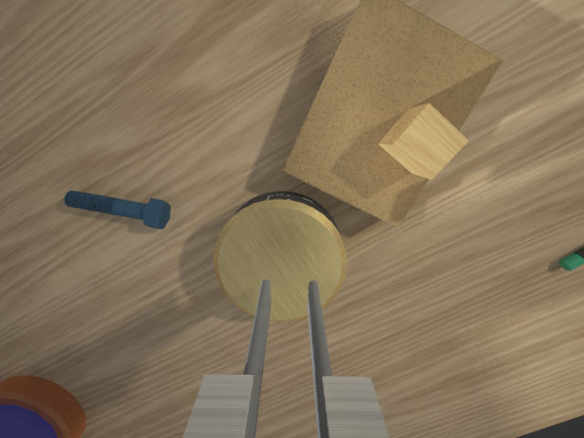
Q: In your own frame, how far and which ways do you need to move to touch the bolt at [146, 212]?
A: Move 3.7 in left, 1.1 in up and 2.0 in forward.
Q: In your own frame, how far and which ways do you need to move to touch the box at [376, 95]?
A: Move 1.9 in right, 3.8 in up and 1.7 in forward.
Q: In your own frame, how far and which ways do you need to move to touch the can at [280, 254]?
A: Move 0.2 in left, 0.3 in up and 1.2 in forward.
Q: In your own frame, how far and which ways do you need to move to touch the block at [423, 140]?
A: Move 2.5 in right, 2.9 in up and 0.7 in forward.
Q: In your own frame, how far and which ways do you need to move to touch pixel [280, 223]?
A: Move 0.2 in left, 1.1 in up and 1.3 in forward.
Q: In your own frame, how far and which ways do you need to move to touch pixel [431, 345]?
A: Move 4.5 in right, 3.5 in down and 2.3 in forward.
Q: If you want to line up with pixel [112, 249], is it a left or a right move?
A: Left, no doubt.
